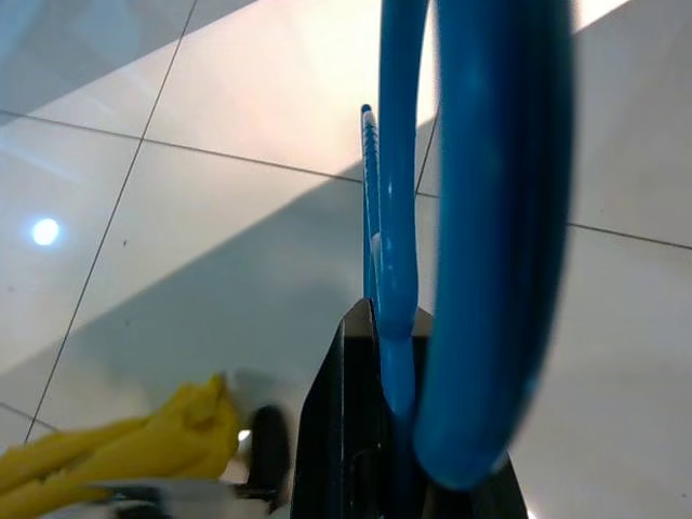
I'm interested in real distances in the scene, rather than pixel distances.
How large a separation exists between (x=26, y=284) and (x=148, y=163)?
37.4 centimetres

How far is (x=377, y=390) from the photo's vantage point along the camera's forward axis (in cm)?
6.8

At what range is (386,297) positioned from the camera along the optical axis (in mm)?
68

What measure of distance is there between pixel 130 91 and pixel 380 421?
1.099m

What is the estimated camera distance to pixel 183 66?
37.36 inches

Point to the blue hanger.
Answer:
(477, 249)

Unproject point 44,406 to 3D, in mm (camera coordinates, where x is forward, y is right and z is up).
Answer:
(859, -589, -299)

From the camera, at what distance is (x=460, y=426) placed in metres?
0.059

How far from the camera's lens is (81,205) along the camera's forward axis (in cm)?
94.2

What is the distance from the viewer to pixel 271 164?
842 mm

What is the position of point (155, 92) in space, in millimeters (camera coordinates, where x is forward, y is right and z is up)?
(955, -414, 353)

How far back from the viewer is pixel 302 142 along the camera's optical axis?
83.6cm

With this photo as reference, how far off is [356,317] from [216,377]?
0.681 m

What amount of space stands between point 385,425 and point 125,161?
1.016 m

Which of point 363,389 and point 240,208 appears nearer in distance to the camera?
point 363,389

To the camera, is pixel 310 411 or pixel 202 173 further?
pixel 202 173

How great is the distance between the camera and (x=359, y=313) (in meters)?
0.089
